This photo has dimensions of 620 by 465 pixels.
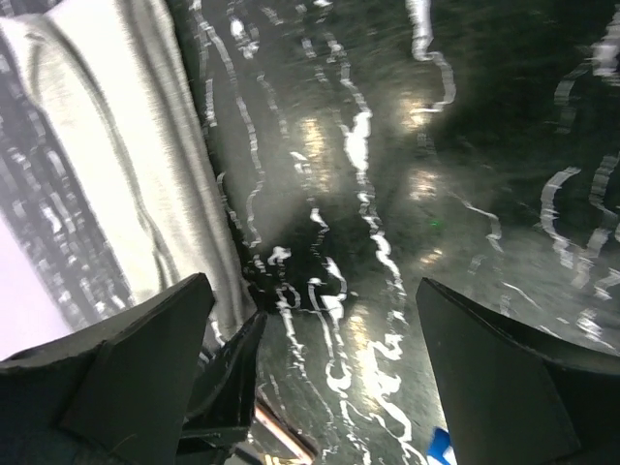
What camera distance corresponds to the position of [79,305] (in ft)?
1.996

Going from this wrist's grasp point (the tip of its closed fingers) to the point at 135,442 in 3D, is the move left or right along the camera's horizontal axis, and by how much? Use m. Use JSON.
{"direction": "left", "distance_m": 0.041}

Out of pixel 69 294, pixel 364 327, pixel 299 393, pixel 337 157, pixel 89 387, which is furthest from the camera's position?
pixel 69 294

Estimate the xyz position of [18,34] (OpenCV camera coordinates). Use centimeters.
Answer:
(-21.3, -14.6, 27.1)

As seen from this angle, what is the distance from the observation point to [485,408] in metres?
0.089

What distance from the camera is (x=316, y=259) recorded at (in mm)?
232

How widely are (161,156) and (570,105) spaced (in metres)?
0.234

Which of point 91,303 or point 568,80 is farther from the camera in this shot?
point 91,303

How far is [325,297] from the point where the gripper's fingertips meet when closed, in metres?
0.097

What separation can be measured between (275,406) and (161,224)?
0.199m

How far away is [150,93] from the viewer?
0.757 feet

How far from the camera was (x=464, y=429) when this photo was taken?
0.335ft

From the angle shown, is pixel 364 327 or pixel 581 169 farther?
pixel 364 327

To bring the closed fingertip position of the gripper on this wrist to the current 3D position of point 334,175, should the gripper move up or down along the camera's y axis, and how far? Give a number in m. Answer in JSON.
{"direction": "up", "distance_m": 0.051}

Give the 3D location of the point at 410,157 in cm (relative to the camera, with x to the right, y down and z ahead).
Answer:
(4.2, -3.5, 16.7)

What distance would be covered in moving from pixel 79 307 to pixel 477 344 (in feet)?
2.221

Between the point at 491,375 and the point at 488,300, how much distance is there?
99 mm

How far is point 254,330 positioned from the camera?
0.874 feet

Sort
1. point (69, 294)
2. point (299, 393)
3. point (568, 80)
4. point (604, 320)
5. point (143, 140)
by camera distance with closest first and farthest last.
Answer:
point (568, 80) < point (604, 320) < point (143, 140) < point (299, 393) < point (69, 294)

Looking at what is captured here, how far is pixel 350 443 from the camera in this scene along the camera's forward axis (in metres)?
0.309

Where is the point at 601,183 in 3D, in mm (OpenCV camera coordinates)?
(100, -18, 130)

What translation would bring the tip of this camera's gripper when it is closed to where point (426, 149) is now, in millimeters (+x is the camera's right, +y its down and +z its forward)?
(50, -56, 12)

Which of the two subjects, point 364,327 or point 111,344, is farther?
point 364,327

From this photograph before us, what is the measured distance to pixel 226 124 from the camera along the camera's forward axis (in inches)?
8.83

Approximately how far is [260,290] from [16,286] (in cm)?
67.7

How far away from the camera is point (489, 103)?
139 millimetres

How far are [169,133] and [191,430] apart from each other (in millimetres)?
176
